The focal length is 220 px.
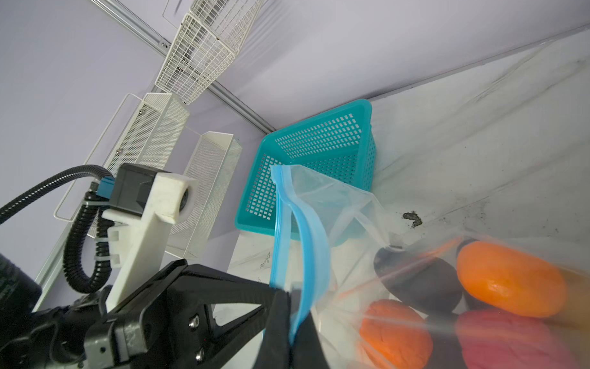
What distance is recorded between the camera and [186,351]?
14.3cm

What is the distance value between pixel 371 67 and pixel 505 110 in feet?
0.84

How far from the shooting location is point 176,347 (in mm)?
141

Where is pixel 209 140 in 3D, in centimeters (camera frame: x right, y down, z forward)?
(-26.8, -13.0, 66.0)

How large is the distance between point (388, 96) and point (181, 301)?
0.53 metres

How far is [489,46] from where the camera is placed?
0.38 m

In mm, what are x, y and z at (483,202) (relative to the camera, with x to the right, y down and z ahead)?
(265, 23, 315)

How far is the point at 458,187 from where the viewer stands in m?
0.34

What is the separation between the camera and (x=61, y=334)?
137 millimetres

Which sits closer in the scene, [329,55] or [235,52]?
[235,52]

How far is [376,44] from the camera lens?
43.7 cm

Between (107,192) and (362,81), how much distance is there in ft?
1.77

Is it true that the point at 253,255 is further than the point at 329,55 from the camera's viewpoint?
Yes

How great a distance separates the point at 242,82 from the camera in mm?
670

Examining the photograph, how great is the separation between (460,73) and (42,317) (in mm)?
611

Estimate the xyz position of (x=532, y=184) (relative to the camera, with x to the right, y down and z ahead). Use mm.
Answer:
(304, 0, 287)

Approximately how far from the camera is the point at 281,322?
0.07 meters

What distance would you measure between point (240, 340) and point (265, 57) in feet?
1.89

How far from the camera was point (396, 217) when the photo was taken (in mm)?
390

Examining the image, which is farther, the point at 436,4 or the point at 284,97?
the point at 284,97

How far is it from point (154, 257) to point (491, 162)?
432mm

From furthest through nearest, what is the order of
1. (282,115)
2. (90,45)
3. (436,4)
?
(282,115), (90,45), (436,4)

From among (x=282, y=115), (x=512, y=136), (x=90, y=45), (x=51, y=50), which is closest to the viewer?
(x=512, y=136)
